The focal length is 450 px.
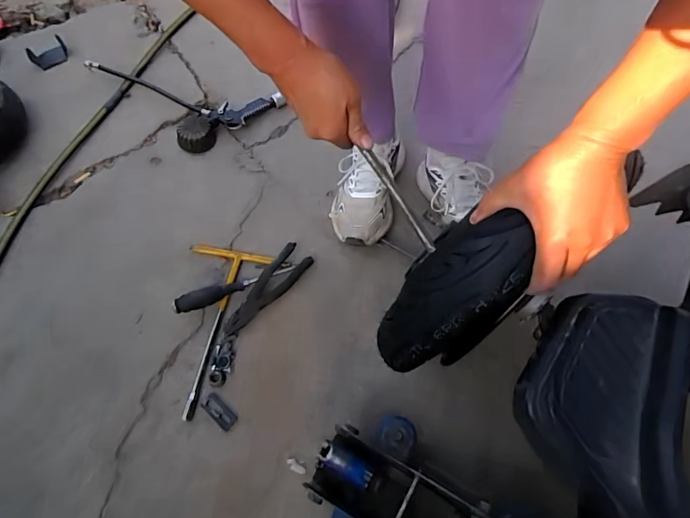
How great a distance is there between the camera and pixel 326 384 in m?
0.688

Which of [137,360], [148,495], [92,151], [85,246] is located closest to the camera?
[148,495]

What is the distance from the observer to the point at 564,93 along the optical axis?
1.224m

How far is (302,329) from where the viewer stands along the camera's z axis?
2.374 feet

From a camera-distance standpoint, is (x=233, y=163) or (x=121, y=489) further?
(x=233, y=163)

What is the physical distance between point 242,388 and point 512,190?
1.624 feet

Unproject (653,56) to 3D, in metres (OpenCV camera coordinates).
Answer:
(0.205, -0.135, 0.305)

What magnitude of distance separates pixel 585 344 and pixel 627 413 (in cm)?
6.3

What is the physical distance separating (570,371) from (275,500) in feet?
1.418

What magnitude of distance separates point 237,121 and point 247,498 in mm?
676

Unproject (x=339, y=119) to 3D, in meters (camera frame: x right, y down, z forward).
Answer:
(-0.006, -0.139, 0.446)

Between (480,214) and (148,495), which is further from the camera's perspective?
(148,495)

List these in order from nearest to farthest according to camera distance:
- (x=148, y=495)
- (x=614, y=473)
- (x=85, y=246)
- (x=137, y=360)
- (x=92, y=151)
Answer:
(x=614, y=473)
(x=148, y=495)
(x=137, y=360)
(x=85, y=246)
(x=92, y=151)

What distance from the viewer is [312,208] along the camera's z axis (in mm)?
827

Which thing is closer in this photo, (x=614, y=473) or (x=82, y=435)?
(x=614, y=473)

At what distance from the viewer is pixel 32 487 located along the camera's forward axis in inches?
24.30

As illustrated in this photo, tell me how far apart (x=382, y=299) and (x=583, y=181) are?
1.398 ft

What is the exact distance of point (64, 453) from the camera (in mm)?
637

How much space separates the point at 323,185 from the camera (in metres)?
0.846

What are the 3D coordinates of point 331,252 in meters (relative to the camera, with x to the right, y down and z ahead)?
(-0.024, -0.012, 0.783)

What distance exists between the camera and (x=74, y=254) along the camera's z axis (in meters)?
0.805

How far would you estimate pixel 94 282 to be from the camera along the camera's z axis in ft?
2.552

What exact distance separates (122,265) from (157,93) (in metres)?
0.403
